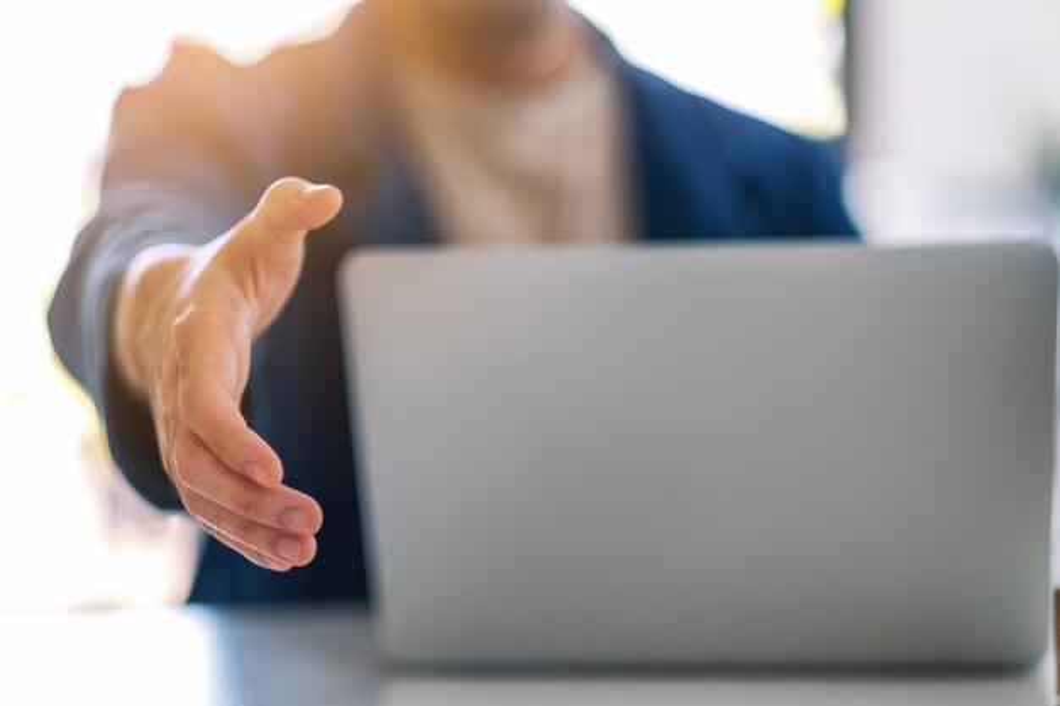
The distance between the lens and the laptop lid is 81.7 cm.
The actual length of the laptop lid is close to 29.9 cm.
The camera is separated from the white shirt by 129.4 cm.
